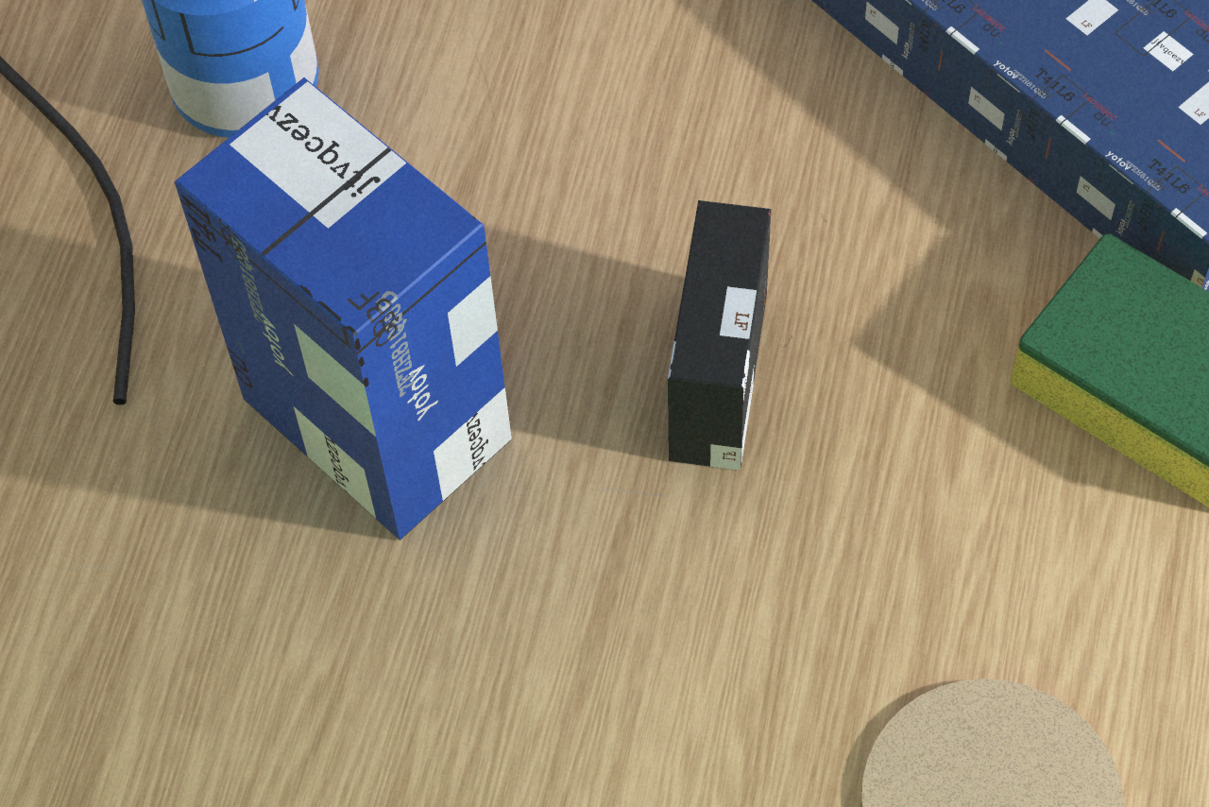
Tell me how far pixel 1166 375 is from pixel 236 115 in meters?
0.400

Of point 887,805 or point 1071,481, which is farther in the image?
point 1071,481

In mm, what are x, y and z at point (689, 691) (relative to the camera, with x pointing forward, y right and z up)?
(948, 32, -109)

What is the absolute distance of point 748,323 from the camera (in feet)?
3.109

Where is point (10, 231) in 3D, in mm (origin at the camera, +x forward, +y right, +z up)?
(1059, -252, 73)

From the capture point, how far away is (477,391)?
37.34 inches

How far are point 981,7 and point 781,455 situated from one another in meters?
0.209

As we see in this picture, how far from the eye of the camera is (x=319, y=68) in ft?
3.596

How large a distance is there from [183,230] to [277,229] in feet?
0.664

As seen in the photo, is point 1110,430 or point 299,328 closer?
point 299,328

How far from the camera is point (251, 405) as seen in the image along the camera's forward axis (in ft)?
3.321

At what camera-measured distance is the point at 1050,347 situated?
97.7cm

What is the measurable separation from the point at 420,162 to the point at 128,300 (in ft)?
0.452

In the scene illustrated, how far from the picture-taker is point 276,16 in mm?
1018

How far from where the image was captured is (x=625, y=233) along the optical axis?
1.050m

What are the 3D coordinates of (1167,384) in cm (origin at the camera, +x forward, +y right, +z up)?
(96.8, 21.9, 0.8)

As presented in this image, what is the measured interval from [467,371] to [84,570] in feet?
0.587

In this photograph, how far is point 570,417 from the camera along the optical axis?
3.306 ft

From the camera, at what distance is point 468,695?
95.0 centimetres

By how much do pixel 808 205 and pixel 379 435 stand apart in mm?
242
